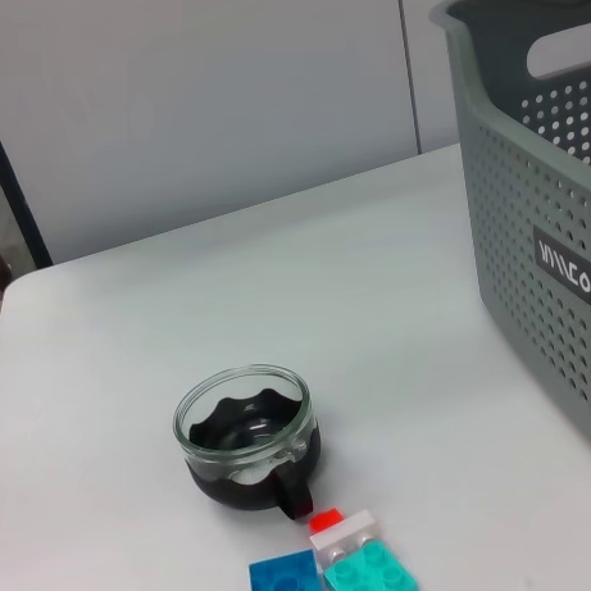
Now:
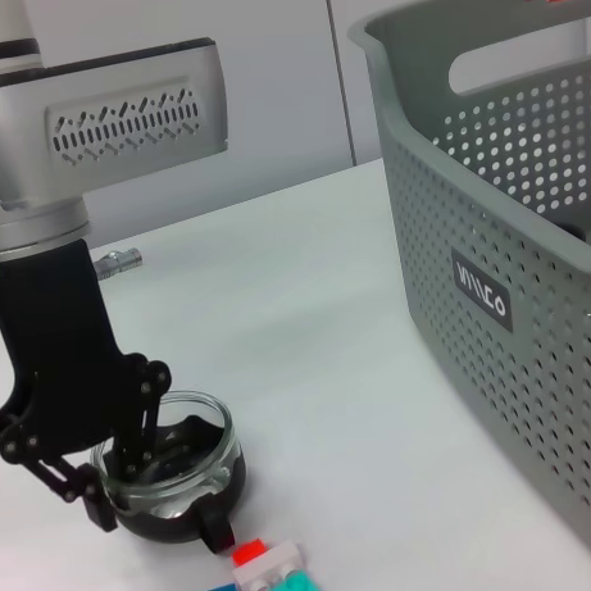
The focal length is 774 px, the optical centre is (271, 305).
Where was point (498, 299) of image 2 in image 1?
[583, 275]
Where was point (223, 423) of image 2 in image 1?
[300, 396]
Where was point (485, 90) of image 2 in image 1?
[562, 74]
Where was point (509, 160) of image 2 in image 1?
[585, 145]
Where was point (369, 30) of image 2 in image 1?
[451, 11]
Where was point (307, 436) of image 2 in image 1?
[378, 414]
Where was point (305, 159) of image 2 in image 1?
[370, 148]
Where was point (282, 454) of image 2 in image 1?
[354, 430]
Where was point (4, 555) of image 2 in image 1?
[86, 518]
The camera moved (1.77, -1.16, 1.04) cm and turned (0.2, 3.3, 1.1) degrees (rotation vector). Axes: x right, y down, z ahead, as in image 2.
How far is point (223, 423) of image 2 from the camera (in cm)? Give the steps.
In image 1: (300, 396)
Lens distortion: small
Without the rotation = (300, 396) rotated by (-0.2, -3.3, -1.1) degrees = (257, 399)
Shift in x = 257 − 223 = 34 px
Pixels from centre = 257 − 271 = -14 px
Depth = (focal length × move right − pixels from centre × move ahead) / shift = (774 × 1.77 − (-14) × 1.04) / 34 = (1369.98 − (-14.56)) / 34 = 1384.54 / 34 = 40.7 cm
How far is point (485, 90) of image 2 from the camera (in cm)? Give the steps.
In image 1: (562, 74)
Lens distortion: small
Without the rotation = (562, 74) rotated by (-0.2, -3.3, -1.1) degrees = (508, 76)
Shift in x = 508 − 485 = 23 px
Pixels from centre = 508 − 271 = 237 px
Depth = (focal length × move right − pixels from centre × move ahead) / shift = (774 × 1.77 − 237 × 1.04) / 23 = (1369.98 − 246.48) / 23 = 1123.5 / 23 = 48.8 cm
